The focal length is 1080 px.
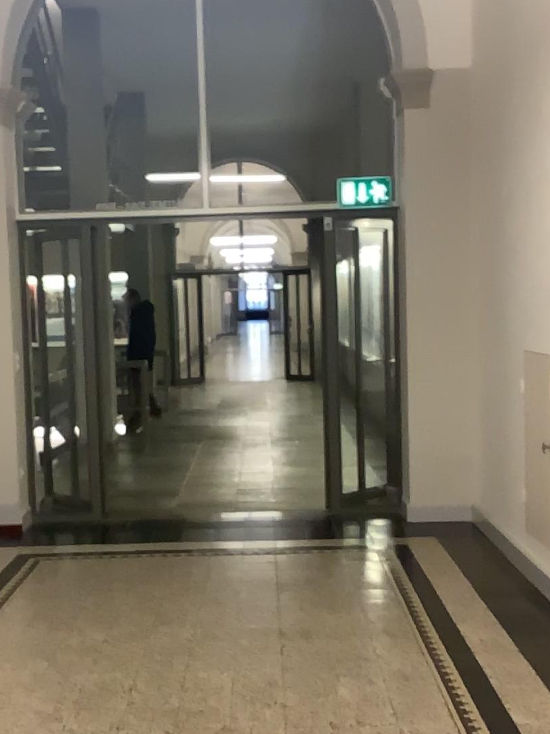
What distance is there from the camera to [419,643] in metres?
4.72

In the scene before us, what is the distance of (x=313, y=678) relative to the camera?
4306mm

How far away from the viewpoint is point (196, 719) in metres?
3.90

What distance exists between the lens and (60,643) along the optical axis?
476cm
